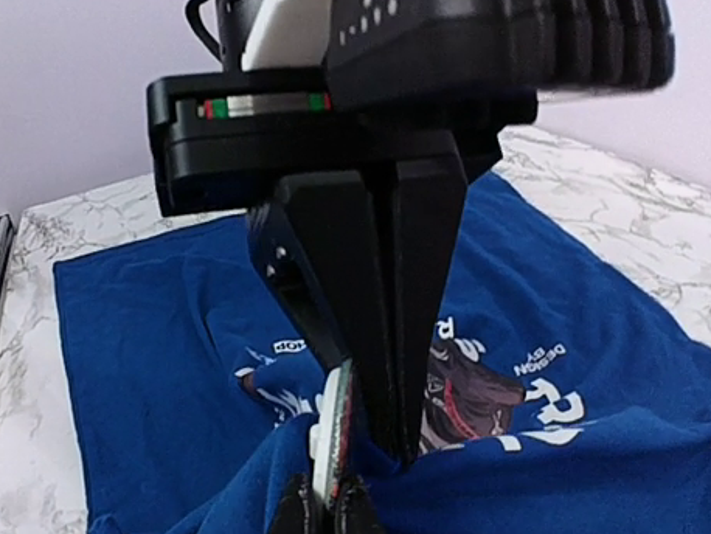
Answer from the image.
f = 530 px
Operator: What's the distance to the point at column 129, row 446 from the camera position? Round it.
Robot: 11 inches
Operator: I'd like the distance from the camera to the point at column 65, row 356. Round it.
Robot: 14 inches
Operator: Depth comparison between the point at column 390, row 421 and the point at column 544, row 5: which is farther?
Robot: the point at column 390, row 421
